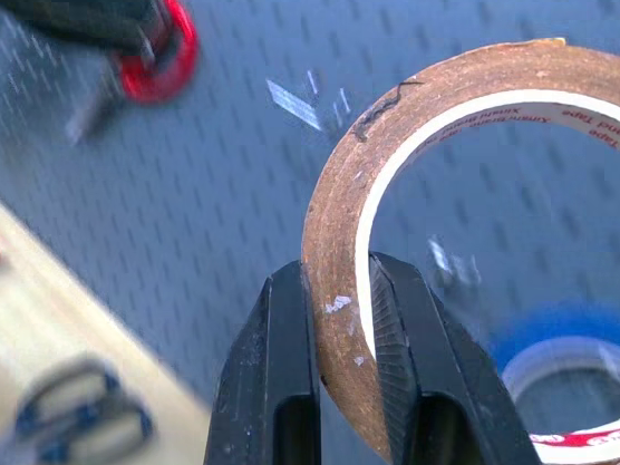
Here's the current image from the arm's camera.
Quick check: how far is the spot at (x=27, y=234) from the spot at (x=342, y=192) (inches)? Roughly 17.3 in.
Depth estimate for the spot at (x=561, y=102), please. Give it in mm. Roughly 105 mm.
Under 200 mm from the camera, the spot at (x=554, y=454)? Yes.
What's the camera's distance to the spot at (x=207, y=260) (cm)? Roughly 34.8 cm.
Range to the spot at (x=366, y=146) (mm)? Roughly 106 mm.
